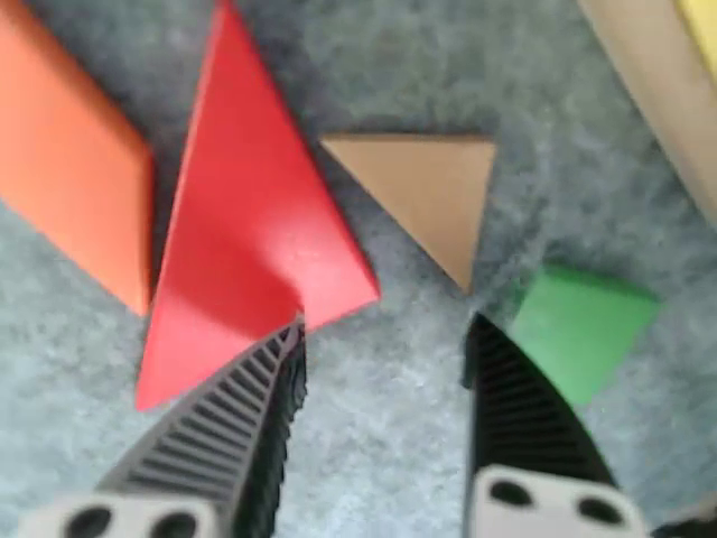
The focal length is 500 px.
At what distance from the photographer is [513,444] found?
8.9 centimetres

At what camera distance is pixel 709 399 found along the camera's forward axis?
16.0cm

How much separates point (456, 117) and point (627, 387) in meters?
0.10

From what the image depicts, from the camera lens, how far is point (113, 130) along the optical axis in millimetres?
97

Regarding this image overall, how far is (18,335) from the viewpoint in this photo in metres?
0.12

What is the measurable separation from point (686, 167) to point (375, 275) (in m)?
0.07

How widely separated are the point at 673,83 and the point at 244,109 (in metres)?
0.08

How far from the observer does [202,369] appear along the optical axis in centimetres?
12.7

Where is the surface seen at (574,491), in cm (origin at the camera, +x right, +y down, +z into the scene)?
(3.2, 3.2, 7.5)

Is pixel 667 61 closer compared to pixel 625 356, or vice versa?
pixel 667 61

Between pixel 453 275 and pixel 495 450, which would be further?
pixel 453 275

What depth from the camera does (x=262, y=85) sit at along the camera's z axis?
95mm

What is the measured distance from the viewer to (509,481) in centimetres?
7.7

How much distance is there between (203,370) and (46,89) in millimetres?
70

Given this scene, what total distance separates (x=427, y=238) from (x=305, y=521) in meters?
0.10

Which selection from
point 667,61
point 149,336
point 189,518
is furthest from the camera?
point 149,336

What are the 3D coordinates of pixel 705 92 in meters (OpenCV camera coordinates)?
(0.067, -0.035, 0.097)

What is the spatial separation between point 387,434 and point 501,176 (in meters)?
0.08

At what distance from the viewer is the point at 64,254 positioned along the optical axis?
0.11m

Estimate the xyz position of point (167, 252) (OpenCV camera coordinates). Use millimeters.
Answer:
(-41, -4, 110)

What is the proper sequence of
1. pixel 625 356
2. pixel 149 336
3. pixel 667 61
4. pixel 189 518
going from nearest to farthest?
pixel 189 518, pixel 667 61, pixel 149 336, pixel 625 356

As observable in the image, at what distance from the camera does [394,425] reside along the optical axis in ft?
0.48
